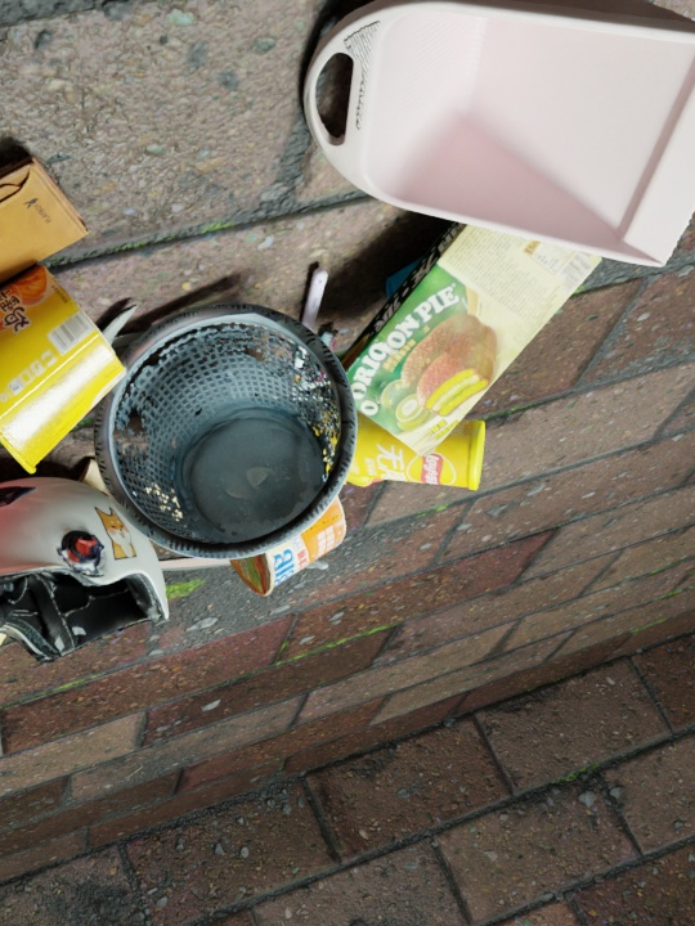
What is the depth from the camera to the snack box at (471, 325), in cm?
106.5
